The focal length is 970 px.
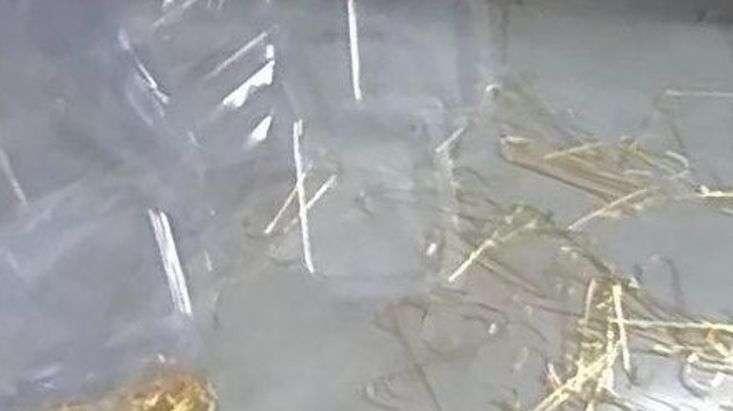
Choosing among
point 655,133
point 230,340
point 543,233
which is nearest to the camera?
point 230,340

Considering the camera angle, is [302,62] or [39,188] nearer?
[39,188]

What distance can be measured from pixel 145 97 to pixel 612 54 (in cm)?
24.7

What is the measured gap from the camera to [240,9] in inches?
19.87

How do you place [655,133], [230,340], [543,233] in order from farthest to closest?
[655,133], [543,233], [230,340]

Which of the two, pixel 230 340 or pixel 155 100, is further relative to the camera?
pixel 155 100

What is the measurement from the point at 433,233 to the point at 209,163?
0.109 metres

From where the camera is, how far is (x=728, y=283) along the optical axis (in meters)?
0.446

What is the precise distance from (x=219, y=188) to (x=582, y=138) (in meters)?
0.180

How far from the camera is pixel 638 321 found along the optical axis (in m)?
0.430

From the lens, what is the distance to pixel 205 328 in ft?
1.319

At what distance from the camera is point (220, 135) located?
465 millimetres

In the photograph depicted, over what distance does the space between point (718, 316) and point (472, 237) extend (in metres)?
0.107

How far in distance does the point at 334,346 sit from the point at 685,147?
0.683 feet

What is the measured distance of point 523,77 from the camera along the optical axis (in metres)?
0.507

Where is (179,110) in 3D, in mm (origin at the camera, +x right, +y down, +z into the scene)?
(-92, -46, 468)

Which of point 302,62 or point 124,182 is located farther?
point 302,62

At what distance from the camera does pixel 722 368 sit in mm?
423

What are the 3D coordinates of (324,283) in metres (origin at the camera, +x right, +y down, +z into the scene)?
(-0.019, 0.033, 0.426)

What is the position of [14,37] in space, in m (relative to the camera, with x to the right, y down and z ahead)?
(-0.177, -0.084, 0.470)

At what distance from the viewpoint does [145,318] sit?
1.331 feet

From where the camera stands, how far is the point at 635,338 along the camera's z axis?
42.5 centimetres
